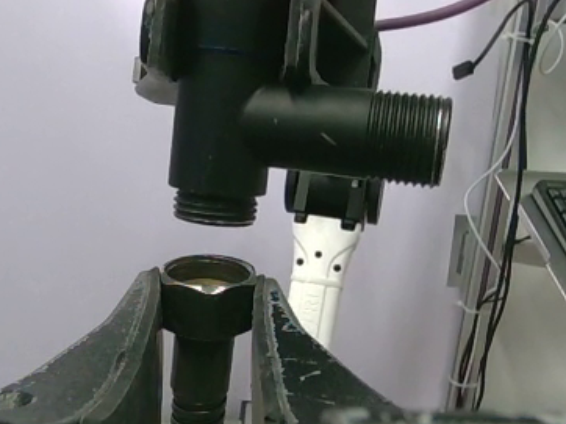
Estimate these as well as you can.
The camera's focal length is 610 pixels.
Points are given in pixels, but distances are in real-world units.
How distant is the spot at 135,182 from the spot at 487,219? 46.5 cm
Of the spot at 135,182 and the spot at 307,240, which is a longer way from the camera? The spot at 135,182
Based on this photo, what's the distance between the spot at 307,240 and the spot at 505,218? 33.9 cm
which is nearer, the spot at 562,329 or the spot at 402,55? The spot at 402,55
